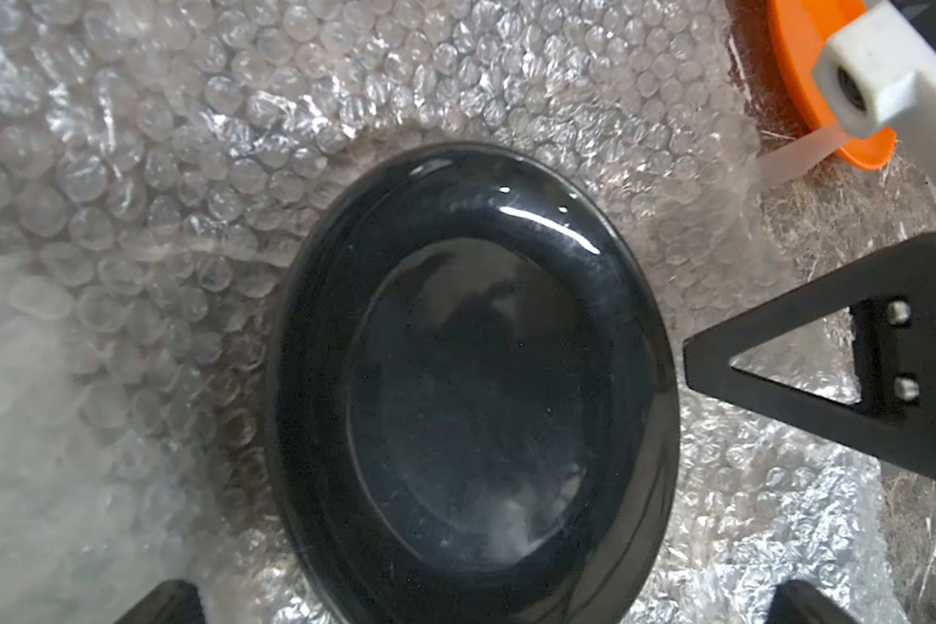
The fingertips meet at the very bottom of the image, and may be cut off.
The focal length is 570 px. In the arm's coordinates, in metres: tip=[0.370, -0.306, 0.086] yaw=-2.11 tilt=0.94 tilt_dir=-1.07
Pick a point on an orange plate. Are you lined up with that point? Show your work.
Orange plate: at (814, 1)
Going straight down, the gripper lands at: (344, 568)
Error right in the image ≈ 0.303 m
Error up in the image ≈ 0.305 m
Image right, in the arm's axes = (cos(yaw), sin(yaw)) = (cos(-2.11), sin(-2.11)) = (-0.513, -0.858)
Image up, in the arm's axes = (-sin(yaw), cos(yaw)) = (0.858, -0.513)
Move = error right · image right + error up · image up = 0.303 · (-0.513, -0.858) + 0.305 · (0.858, -0.513) = (0.106, -0.416) m
Target = tip + move = (0.370, -0.306) + (0.106, -0.416) = (0.476, -0.722) m
Length of the move = √(0.106² + (-0.416)²) = 0.429 m
Lined up (within 0.02 m)? 0.429 ≥ 0.02, so no
